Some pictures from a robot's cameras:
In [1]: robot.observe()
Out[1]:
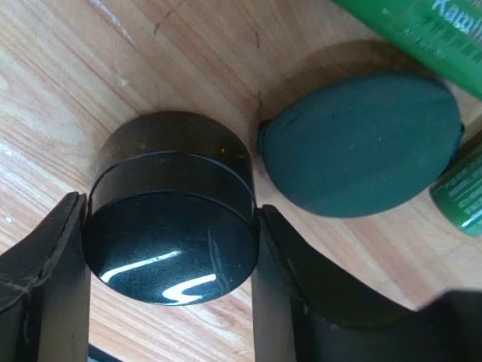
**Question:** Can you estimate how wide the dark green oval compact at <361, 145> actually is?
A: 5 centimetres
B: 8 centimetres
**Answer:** A: 5 centimetres

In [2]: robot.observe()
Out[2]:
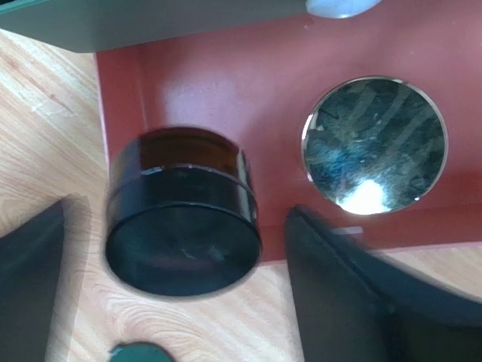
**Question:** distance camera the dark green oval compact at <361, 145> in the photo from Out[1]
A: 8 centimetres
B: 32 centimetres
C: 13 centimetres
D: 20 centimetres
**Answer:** C: 13 centimetres

